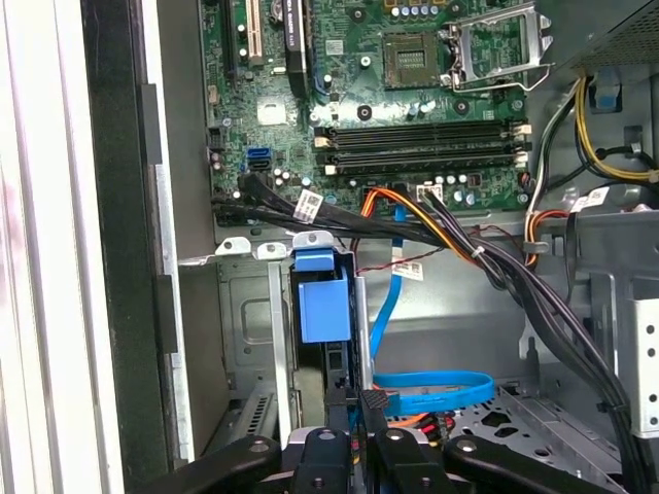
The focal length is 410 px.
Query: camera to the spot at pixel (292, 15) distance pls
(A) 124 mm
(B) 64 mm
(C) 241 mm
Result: C
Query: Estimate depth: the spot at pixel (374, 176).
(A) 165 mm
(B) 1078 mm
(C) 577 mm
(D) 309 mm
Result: D
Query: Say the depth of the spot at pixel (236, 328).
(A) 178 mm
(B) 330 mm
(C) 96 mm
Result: B
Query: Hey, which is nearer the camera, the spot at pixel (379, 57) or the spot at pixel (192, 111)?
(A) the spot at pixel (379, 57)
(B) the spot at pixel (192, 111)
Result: B
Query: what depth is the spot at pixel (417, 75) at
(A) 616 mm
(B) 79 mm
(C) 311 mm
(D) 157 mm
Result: C
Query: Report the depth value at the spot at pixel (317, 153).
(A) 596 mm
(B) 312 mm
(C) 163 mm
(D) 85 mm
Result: B
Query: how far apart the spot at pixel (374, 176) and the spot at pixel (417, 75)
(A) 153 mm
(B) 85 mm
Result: B
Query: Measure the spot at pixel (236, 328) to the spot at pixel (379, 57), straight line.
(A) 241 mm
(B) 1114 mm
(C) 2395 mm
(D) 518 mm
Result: A
